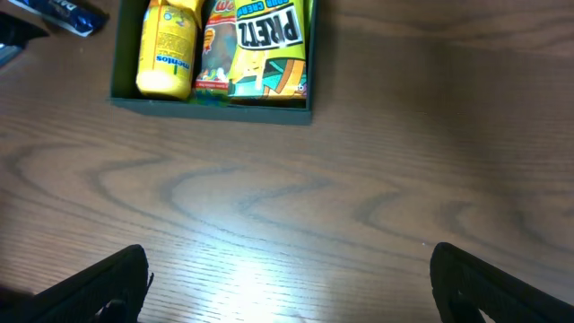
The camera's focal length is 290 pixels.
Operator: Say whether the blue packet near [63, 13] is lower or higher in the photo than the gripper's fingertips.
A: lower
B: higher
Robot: B
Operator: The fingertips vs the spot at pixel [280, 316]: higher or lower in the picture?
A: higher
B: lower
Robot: A
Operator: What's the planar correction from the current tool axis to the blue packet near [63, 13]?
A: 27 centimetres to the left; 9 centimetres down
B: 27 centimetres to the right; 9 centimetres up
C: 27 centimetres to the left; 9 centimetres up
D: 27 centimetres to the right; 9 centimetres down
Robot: C
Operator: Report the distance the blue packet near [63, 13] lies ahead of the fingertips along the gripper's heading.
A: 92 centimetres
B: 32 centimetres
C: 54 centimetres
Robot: B
